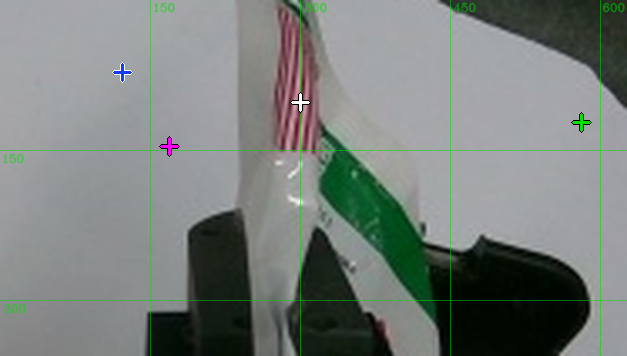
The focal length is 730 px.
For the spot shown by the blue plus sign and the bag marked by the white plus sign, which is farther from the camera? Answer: the spot shown by the blue plus sign
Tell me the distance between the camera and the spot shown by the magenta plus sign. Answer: around 14.1 in
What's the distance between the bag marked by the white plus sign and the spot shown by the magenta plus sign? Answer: around 10.2 in
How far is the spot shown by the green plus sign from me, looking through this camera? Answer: around 16.1 in
